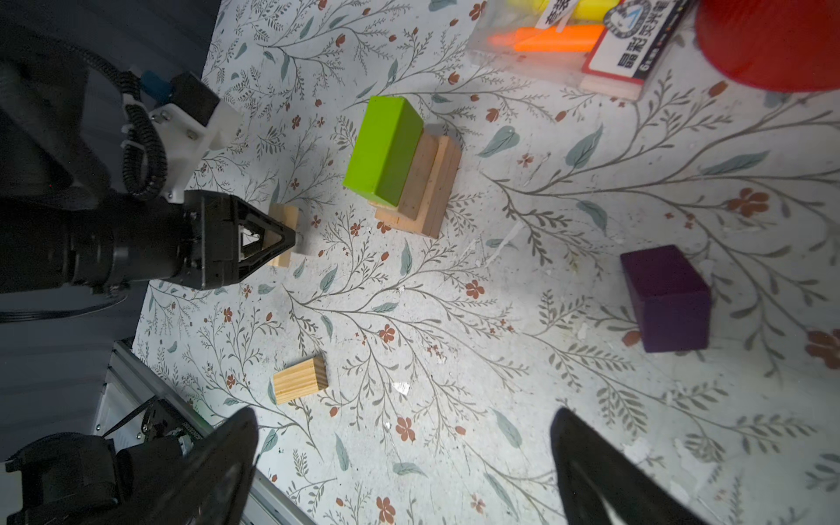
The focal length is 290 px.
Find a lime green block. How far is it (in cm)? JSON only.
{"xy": [392, 124], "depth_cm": 18.5}
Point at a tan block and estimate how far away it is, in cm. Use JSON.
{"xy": [302, 379], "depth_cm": 28.9}
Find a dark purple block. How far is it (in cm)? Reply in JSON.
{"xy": [669, 290], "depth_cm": 15.5}
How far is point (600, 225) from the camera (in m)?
0.199
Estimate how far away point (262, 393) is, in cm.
33.4
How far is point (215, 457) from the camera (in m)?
0.073
